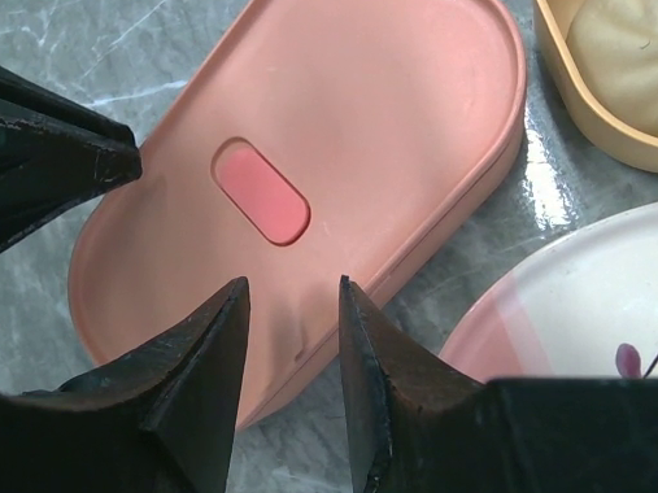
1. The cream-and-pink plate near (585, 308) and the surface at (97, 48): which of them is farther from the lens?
The surface at (97, 48) is farther.
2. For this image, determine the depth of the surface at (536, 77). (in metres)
I'd estimate 0.192 m.
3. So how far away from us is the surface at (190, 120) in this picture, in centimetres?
Maybe 18.9 cm.
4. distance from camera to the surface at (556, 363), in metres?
Its depth is about 0.178 m.
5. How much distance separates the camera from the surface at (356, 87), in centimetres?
Maybe 16.6 cm.
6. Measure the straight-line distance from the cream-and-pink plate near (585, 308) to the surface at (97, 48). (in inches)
I get 10.8 in.
